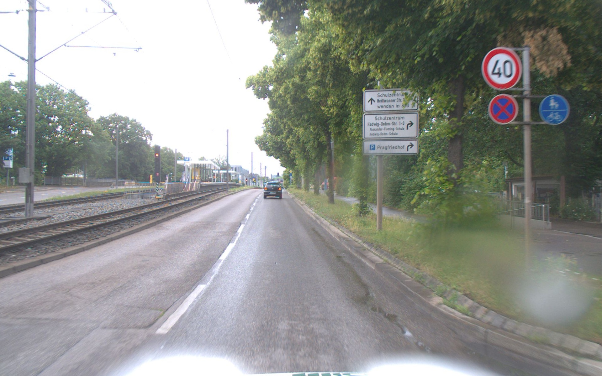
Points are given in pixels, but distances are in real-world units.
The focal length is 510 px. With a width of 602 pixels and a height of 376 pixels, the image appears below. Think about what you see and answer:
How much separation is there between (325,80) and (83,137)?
209ft

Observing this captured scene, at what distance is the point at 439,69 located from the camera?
10.8m

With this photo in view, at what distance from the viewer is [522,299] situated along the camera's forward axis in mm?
5814

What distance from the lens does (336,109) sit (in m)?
29.0

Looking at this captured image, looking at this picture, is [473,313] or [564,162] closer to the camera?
[473,313]

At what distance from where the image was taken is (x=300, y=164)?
6440 centimetres

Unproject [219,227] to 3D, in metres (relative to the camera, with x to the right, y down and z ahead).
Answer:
(-3.14, 1.47, 18.37)

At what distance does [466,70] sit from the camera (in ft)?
36.0

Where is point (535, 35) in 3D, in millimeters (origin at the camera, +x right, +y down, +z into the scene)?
(3052, -1901, 6743)

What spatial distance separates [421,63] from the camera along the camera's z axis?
1061 centimetres

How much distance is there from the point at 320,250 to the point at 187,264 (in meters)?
3.97

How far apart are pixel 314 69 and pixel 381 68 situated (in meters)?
8.42

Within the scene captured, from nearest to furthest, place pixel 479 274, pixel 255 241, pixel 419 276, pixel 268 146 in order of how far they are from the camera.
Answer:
1. pixel 479 274
2. pixel 419 276
3. pixel 255 241
4. pixel 268 146

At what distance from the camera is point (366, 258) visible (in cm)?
1124

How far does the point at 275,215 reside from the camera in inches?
987

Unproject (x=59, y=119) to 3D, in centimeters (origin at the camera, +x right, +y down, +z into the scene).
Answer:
(-3682, -928, 7570)

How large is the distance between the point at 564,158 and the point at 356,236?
753 inches

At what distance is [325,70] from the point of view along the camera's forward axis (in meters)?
19.1

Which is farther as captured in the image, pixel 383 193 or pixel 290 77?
pixel 383 193

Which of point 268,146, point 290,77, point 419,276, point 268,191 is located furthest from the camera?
point 268,146

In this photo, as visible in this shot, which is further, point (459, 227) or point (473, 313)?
point (459, 227)

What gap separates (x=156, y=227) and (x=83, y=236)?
424cm

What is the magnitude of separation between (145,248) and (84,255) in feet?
5.92
